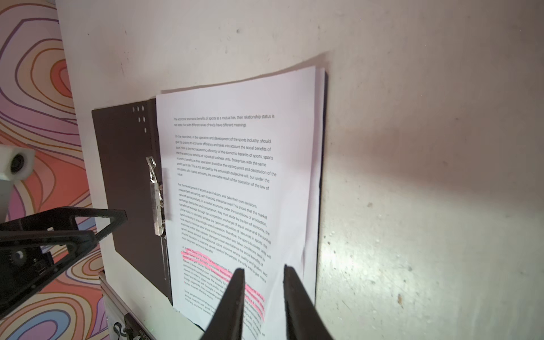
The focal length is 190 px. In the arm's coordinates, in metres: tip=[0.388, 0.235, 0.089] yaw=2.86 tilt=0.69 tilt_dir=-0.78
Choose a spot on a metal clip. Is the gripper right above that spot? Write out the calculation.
Metal clip: pixel (153, 184)
Where the gripper would land: (314, 223)
Error right in the image ≈ -0.239 m
Error up in the image ≈ -0.001 m
Image right, in the arm's axes = (cos(yaw), sin(yaw)) = (cos(2.86), sin(2.86)) = (-0.961, 0.278)
Image up, in the arm's axes = (-sin(yaw), cos(yaw)) = (-0.278, -0.961)
Move = error right · image right + error up · image up = -0.239 · (-0.961, 0.278) + (-0.001) · (-0.278, -0.961) = (0.230, -0.065) m
Goal = tip + move = (0.388, 0.235) + (0.230, -0.065) = (0.618, 0.170) m
Length of the move = √(0.230² + (-0.065)²) = 0.239 m
Lined up (within 0.02 m)? 0.239 ≥ 0.02, so no
